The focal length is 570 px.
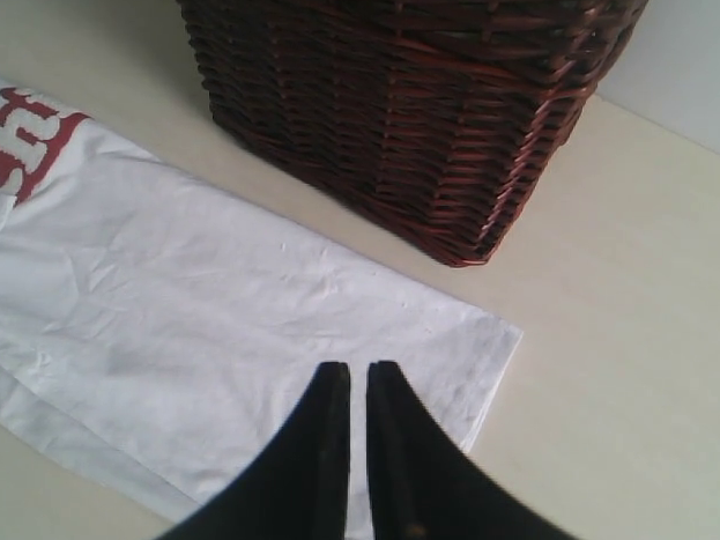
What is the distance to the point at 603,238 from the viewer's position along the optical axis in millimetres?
470

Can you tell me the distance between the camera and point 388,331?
1.395ft

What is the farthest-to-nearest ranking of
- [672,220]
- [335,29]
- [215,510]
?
1. [672,220]
2. [335,29]
3. [215,510]

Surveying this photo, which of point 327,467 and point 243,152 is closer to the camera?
point 327,467

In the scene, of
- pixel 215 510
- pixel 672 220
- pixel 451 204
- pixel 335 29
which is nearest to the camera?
pixel 215 510

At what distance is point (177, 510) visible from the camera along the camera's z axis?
373mm

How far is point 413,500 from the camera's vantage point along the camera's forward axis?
0.232ft

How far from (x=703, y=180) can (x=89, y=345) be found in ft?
1.687

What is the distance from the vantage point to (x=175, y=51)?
0.543m

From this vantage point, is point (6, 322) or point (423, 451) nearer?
point (423, 451)

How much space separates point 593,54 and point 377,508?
24.8 cm

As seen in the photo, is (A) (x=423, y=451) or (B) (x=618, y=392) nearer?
(A) (x=423, y=451)

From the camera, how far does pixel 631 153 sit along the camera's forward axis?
0.506 m

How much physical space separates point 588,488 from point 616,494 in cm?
1.8

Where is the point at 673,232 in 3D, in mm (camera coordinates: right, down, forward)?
(257, -31, 474)

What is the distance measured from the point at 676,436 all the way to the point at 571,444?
7.4 centimetres

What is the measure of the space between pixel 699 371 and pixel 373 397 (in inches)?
16.12

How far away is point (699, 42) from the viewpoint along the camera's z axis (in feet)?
1.445

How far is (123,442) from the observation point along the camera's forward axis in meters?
0.388

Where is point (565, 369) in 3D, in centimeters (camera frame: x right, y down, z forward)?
(15.0, 7.2, 42.2)

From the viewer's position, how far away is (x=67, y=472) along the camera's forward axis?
1.255 feet

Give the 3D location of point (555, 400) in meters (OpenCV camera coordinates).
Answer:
(0.138, 0.092, 0.412)

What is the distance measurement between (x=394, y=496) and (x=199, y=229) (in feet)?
1.349
